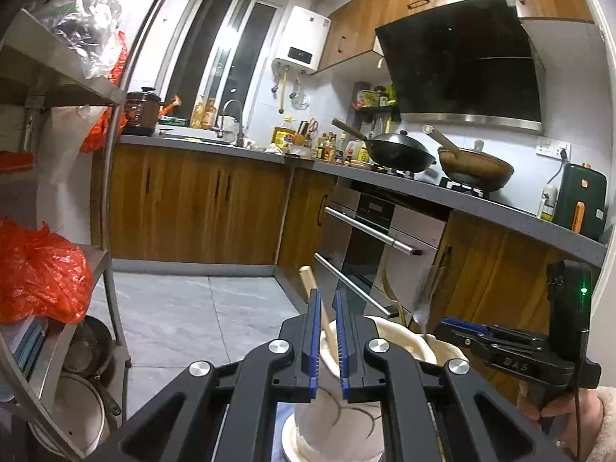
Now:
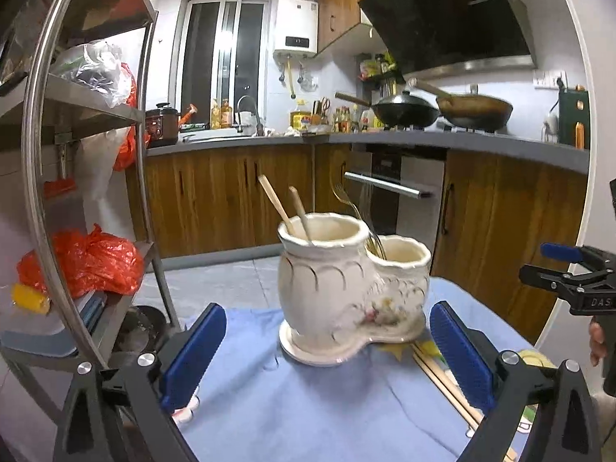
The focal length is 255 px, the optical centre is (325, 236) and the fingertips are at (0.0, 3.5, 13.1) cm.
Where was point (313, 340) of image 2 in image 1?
[326, 460]
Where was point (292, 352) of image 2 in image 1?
out of view
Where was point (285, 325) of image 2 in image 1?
[289, 430]
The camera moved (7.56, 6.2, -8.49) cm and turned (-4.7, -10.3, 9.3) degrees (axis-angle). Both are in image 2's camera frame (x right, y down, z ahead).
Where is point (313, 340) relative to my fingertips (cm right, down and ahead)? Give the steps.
Match in image 1: (326, 460)
Lens distortion: too large to triangulate
Depth ~ 23.8 cm
Right of the camera ~ -1.2 cm
Down from the camera ~ 10.4 cm
From the fingertips = (right, down, depth) - fingertips = (-1.2, 10.4, 23.8) - (0.0, 3.5, 13.1) = (-1.2, 6.9, 10.7) cm
Would closing now pinch that exact spot? no
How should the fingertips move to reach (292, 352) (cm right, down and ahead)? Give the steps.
Match in image 1: out of view, so can't triangulate
Depth ~ 24.8 cm
Right of the camera ~ -3.5 cm
Down from the camera ~ 12.3 cm
From the fingertips = (right, down, depth) - fingertips = (-3.5, 12.3, 24.8) - (0.0, 3.5, 13.1) = (-3.5, 8.8, 11.7) cm
Would closing now pinch that exact spot? no
